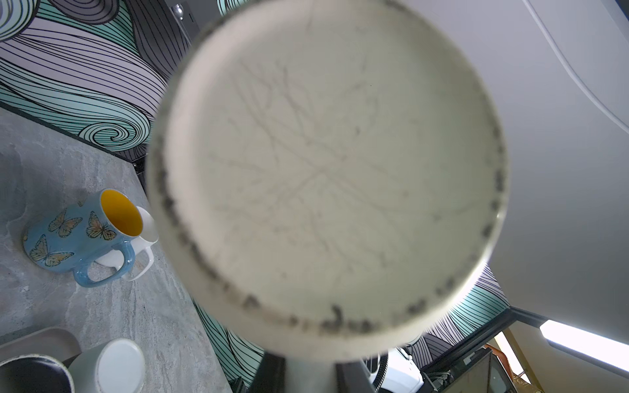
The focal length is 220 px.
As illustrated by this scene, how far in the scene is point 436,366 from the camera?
731 mm

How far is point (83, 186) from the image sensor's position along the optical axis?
46.6 cm

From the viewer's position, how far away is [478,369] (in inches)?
24.32

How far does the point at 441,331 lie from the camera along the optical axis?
76.8 centimetres

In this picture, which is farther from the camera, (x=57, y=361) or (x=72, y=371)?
(x=72, y=371)

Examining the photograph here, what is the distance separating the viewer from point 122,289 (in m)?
0.439

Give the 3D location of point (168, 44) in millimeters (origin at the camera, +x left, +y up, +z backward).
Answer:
(303, 319, -474)

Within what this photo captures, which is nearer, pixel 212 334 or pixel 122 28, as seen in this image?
pixel 122 28

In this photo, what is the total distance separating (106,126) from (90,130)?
0.034m

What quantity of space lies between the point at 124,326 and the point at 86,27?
1.645ft

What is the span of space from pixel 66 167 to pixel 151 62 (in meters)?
0.269

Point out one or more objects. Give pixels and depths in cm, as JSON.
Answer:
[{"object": "blue butterfly mug", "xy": [81, 234], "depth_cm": 31.9}]

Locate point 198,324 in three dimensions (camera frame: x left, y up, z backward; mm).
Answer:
(314, -321, -623)

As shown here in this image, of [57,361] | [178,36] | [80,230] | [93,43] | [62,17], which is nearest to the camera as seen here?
[57,361]

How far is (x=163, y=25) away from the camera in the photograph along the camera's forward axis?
440mm

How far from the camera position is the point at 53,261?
0.319 meters

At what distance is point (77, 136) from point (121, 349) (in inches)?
22.00

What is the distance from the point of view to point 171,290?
0.583 meters
